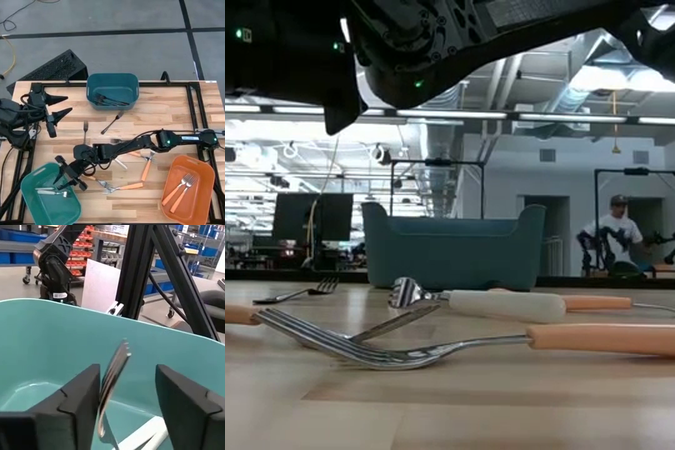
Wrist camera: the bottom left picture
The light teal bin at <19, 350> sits 18.1 centimetres from the gripper's fingertips.
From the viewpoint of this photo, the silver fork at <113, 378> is 9.2 centimetres away.
